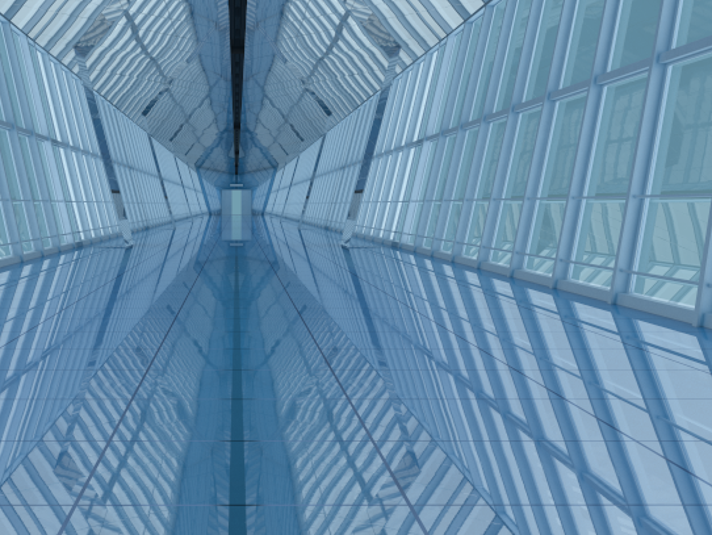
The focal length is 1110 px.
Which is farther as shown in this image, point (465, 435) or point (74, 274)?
point (74, 274)

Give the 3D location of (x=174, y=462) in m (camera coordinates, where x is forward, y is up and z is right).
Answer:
(4.41, -0.64, -0.65)

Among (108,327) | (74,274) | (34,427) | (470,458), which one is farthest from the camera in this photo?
(74,274)

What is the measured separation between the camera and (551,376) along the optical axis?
21.8ft

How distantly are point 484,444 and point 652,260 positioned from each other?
24141mm

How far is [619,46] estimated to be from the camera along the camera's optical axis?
29.9 m

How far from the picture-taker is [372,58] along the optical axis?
1055 inches

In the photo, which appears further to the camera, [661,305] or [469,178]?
[469,178]

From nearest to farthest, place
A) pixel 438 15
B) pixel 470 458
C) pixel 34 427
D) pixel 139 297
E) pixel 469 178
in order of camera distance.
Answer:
pixel 470 458, pixel 34 427, pixel 139 297, pixel 469 178, pixel 438 15

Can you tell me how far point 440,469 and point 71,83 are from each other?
2194 cm

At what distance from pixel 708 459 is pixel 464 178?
28256 mm

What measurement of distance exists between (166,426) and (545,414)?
1.64 metres

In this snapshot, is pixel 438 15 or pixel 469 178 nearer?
pixel 469 178

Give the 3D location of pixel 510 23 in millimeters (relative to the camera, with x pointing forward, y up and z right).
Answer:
(19208, 3964, 2695)

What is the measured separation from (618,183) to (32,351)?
22.2 m

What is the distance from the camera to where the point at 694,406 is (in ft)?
18.9

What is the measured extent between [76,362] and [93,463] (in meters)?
2.68

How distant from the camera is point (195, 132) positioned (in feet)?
164

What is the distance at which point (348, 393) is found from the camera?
5970 millimetres

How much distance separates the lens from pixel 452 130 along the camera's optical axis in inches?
871

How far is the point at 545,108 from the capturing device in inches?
601

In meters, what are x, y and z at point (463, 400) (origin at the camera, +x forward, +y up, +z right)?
(5.83, -0.56, 0.48)

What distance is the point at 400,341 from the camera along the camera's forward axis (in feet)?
26.9
